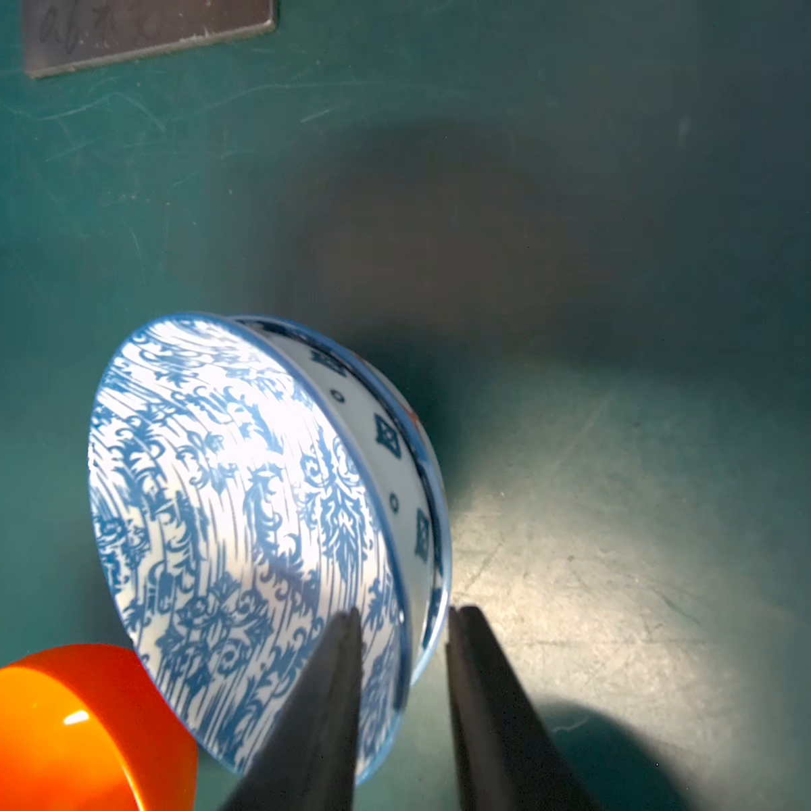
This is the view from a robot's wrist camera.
How much approach distance remains between the fingertips and the blue-and-white bowl @ x=237, y=518?
A. 3.5 cm
B. 5.8 cm
B.

what's the side-to-side gap from the fingers to the blue-and-white bowl @ x=237, y=518
A. right by 5.8 cm
B. left by 5.8 cm
B.

